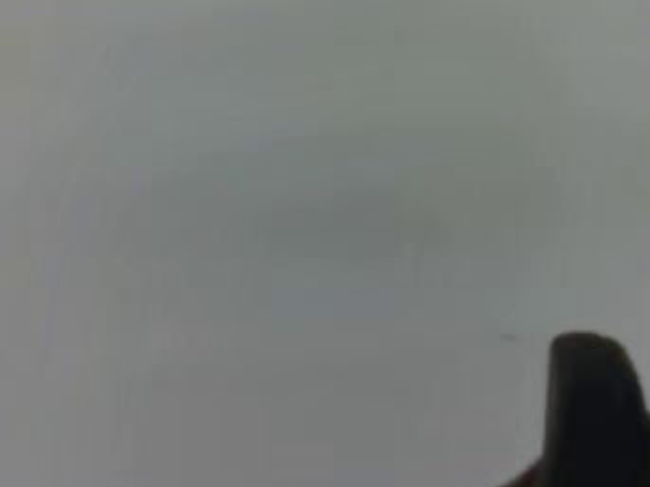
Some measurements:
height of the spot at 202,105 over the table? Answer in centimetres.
Roughly 0.0 centimeters.
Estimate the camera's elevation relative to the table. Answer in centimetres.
Roughly 45.9 centimeters.
